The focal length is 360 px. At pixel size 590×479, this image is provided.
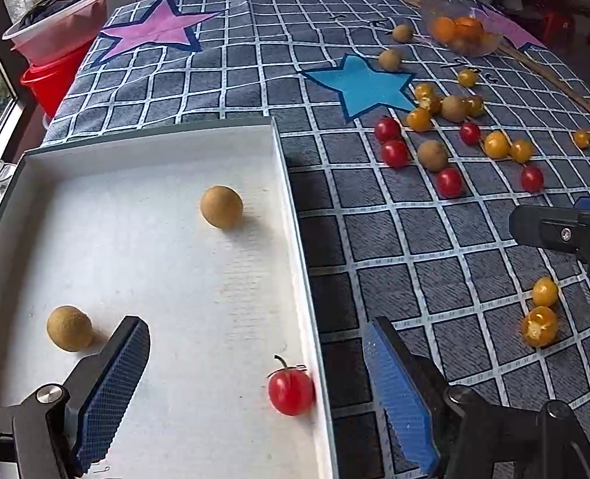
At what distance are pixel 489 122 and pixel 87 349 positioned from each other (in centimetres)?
39.3

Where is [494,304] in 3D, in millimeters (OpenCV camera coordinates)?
(131, 43, 208)

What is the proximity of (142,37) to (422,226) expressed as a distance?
1.454 feet

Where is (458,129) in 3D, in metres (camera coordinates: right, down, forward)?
(0.157, -0.101, 0.307)

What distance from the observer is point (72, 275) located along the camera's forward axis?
0.204m

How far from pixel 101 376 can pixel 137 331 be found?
2.5 cm

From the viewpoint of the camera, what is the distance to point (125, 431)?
0.153m

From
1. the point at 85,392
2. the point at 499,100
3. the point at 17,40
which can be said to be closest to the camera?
the point at 85,392

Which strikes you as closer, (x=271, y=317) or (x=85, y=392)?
(x=85, y=392)

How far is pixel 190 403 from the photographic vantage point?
16.6cm

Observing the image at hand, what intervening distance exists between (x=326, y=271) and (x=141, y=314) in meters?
0.113

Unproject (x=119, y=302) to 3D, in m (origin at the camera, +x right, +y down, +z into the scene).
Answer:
(-0.105, 0.039, 0.196)

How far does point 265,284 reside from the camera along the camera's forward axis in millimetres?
210

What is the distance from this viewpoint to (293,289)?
0.210m

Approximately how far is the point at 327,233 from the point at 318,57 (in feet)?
0.808

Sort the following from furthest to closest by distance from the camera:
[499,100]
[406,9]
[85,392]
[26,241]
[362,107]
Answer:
1. [406,9]
2. [499,100]
3. [362,107]
4. [26,241]
5. [85,392]

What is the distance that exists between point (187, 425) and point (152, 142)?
19.9 centimetres

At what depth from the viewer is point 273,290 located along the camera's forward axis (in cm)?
20.8

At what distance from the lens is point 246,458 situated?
0.153 meters

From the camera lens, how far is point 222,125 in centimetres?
25.2

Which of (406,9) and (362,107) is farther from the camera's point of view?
(406,9)

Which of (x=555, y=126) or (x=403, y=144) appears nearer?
(x=403, y=144)

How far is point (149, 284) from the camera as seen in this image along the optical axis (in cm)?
20.5
